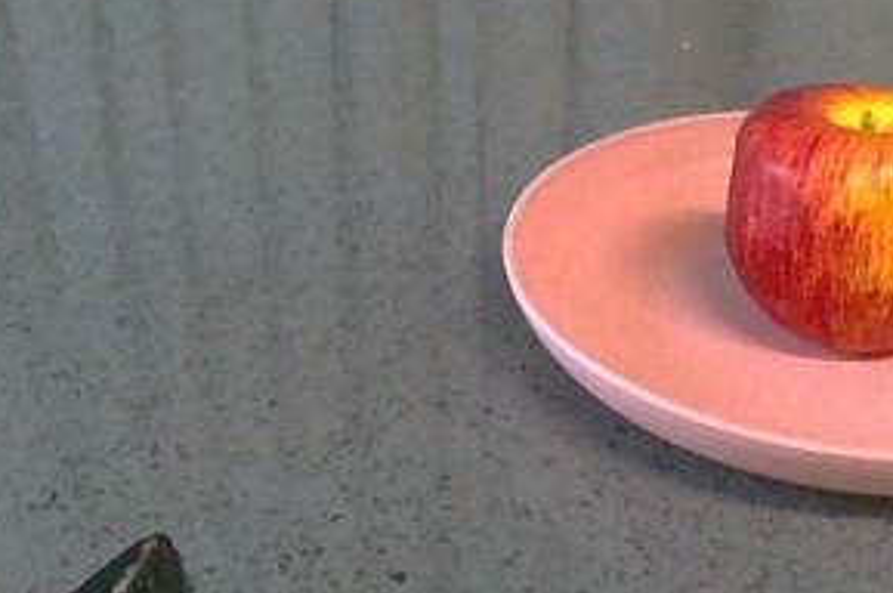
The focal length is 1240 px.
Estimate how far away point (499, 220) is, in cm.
41.5
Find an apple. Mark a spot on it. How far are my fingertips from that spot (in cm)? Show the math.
Where the fingertips would meet: at (682, 551), depth ≈ 10.2 cm
Apple: at (860, 196), depth ≈ 29.1 cm
Forward = object depth - fingertip depth = 29.1 - 10.2 = 18.9 cm
Right of the fingertips ≈ 5.9 cm
Down from the fingertips ≈ -4.4 cm
Straight-line distance = √(forward² + right² + down²) = √(18.9² + 5.9² + (-4.4)²) = 20.3 cm
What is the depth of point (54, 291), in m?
0.369
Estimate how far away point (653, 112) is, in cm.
51.6
